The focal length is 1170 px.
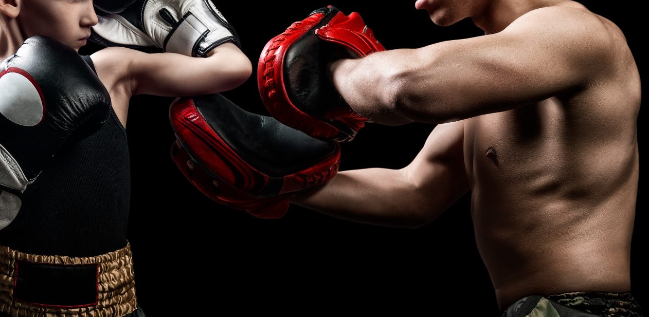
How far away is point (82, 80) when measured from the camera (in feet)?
9.40

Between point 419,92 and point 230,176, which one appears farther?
point 230,176

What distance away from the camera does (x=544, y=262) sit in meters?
3.13

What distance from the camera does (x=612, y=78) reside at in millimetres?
3128

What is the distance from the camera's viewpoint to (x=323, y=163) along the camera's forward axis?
3491 millimetres

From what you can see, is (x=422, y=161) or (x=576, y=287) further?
(x=422, y=161)

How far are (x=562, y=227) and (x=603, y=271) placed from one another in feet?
0.52

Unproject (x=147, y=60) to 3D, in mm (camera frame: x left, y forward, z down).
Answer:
(483, 3161, -268)

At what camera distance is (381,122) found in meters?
3.01

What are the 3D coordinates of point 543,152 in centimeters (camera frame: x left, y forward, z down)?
(-58, 311, -2)

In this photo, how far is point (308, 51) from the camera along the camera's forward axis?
10.1 feet

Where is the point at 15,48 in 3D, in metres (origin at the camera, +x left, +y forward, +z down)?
(0.82, 3.06, -0.29)

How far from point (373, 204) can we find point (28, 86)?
1.29 m

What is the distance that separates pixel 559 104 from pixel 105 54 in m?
1.22

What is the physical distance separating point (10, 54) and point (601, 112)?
1.57m

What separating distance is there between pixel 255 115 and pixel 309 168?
0.23m

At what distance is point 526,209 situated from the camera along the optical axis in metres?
3.15

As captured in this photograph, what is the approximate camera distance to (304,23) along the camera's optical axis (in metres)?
3.13

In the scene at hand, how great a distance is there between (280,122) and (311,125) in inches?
4.5

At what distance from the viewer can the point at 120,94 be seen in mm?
3140
